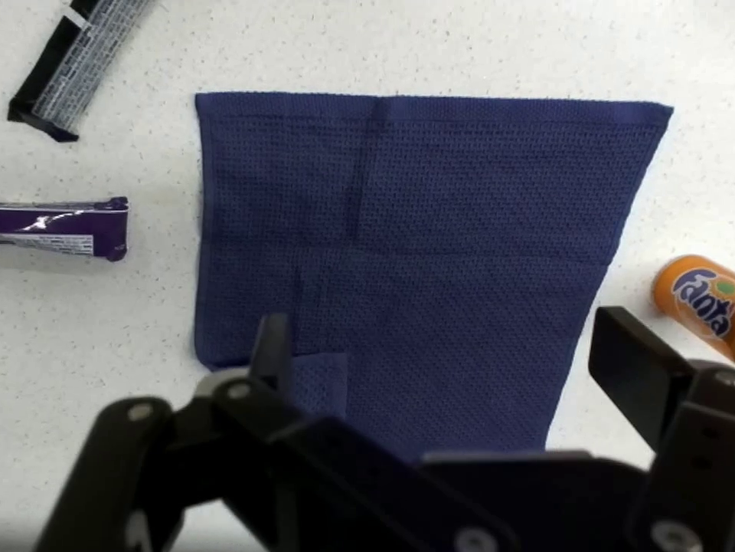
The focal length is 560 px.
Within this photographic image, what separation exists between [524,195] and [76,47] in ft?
1.09

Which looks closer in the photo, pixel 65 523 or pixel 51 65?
pixel 65 523

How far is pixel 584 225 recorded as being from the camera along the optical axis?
1.514ft

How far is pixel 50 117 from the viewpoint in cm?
35.6

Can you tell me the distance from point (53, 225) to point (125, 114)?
0.09 m

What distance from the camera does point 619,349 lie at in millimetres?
150

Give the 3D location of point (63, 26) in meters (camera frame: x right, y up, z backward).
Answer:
(-0.190, 0.156, -0.337)

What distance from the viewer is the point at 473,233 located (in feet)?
1.48

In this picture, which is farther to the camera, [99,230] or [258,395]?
[99,230]

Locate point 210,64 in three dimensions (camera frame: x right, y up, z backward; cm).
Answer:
(-10.7, 14.5, -37.4)

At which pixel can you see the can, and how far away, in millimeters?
[730, 310], 418 millimeters

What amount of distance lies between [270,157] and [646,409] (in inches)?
12.65

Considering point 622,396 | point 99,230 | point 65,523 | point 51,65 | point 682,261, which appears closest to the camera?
point 65,523

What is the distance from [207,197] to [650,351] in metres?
0.34

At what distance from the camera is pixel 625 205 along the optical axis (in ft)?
1.51

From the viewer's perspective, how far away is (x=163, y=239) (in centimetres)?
41.8

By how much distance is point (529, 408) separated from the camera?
1.740 feet

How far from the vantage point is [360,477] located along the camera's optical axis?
82 millimetres
